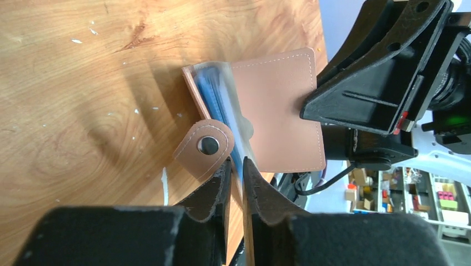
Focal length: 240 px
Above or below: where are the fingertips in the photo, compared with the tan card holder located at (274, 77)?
Below.
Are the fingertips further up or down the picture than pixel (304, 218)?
Up.
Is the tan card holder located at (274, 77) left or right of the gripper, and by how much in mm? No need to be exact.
Right by 26 mm.
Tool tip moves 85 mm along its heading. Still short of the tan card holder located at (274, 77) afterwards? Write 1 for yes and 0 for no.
0
